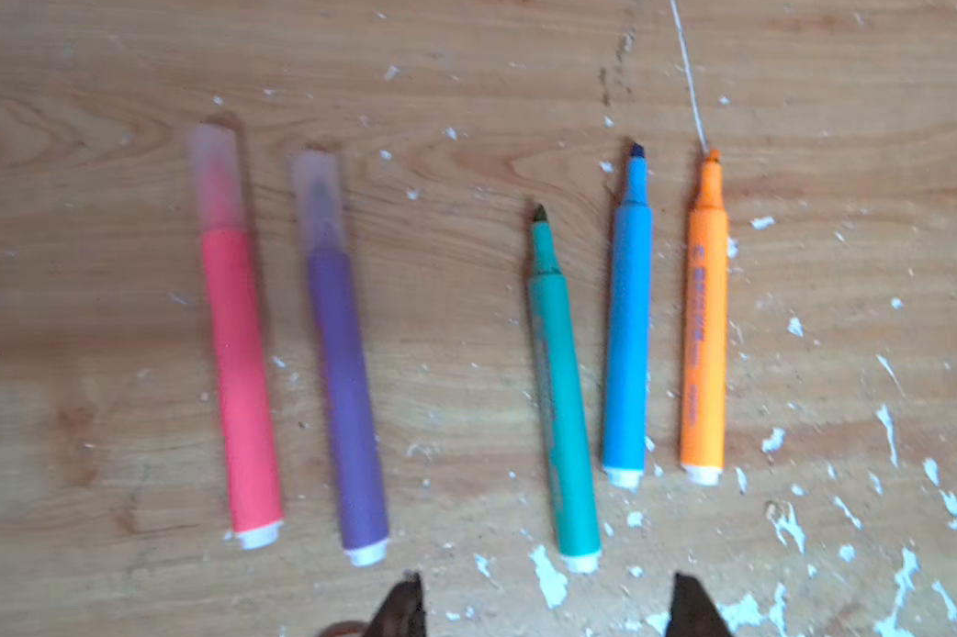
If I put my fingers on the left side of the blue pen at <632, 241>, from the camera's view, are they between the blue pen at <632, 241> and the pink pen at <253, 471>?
yes
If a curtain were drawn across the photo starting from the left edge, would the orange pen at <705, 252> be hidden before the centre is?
no
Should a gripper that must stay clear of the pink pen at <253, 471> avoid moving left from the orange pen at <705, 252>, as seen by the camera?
yes
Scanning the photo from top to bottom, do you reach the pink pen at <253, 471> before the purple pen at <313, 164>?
no
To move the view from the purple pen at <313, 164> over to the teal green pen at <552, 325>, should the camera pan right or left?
right
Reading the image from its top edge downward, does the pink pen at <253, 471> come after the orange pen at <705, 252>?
yes
